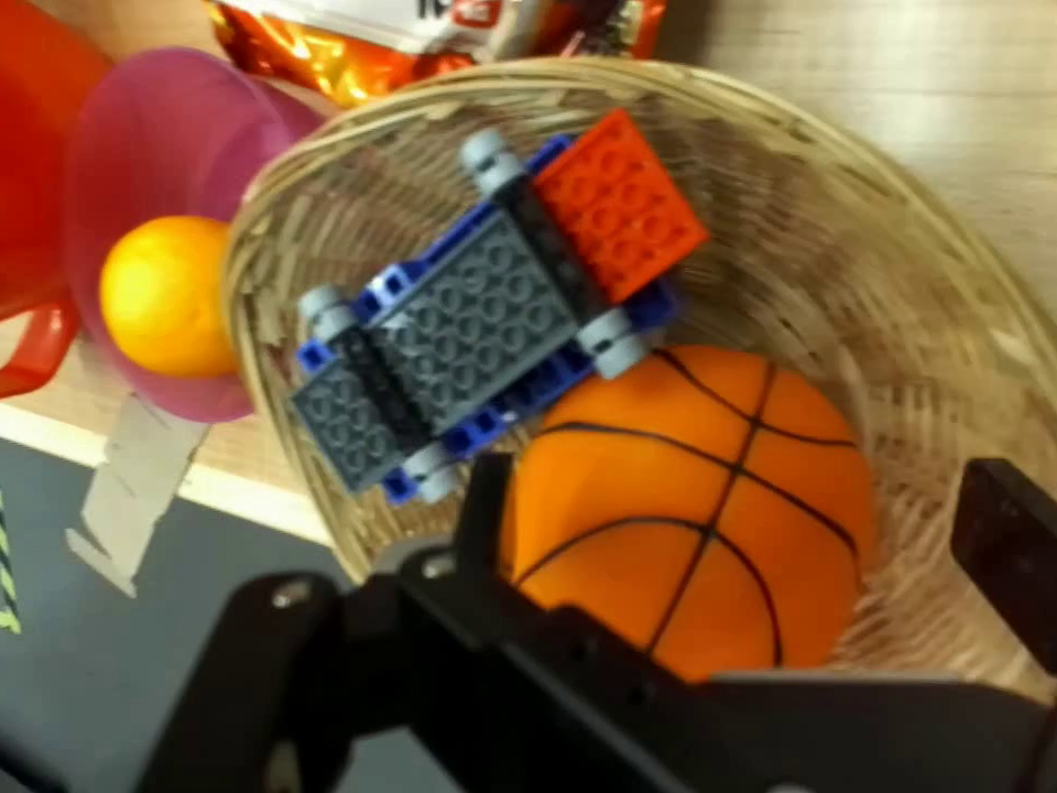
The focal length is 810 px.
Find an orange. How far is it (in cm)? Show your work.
Position in the image: (160, 284)
Endpoints: (160, 218), (172, 376)
Apparent size = sqrt((172 - 160)**2 + (376 - 218)**2) = 158 px
Real size ~ 5.0 cm
Distance from the camera = focal length * real size / apparent size = 810 * 5.0 / 158 = 25.6 cm
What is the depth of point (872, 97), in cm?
20.6
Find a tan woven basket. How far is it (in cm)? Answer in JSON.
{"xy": [845, 282], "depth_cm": 18.6}
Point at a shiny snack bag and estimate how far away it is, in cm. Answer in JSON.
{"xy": [350, 47], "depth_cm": 22.5}
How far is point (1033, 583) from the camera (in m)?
0.134
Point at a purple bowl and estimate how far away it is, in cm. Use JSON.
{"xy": [184, 128], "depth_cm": 27.3}
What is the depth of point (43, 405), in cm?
38.5
